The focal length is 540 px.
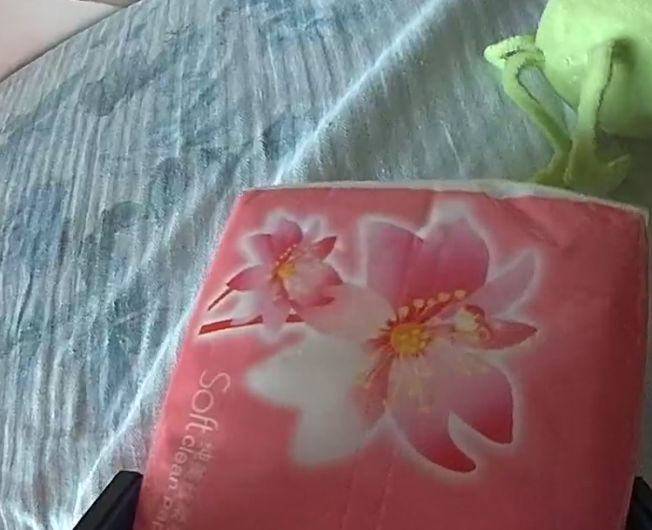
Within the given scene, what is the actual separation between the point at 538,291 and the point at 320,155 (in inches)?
3.92

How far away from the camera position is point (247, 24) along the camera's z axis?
23.5cm

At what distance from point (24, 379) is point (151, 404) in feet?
0.22

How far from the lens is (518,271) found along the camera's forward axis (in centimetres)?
8.3

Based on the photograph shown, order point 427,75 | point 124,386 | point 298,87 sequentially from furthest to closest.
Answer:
point 298,87, point 427,75, point 124,386

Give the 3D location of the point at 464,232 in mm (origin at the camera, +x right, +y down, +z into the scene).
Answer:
(23, -6, 89)

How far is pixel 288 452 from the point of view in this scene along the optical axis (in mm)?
81

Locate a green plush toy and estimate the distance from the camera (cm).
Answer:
[639,50], 11.0 cm

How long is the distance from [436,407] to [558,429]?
0.02 metres

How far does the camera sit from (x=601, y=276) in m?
0.08

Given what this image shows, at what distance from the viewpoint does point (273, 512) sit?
0.08m

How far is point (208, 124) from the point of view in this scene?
204 millimetres

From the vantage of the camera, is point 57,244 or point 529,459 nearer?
point 529,459

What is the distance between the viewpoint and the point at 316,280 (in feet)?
0.32

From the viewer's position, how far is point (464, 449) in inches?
2.82

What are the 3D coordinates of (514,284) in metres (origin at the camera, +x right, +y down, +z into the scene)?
(0.030, 0.003, 0.082)

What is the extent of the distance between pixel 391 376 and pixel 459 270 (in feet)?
0.07

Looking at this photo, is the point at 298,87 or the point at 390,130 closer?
the point at 390,130
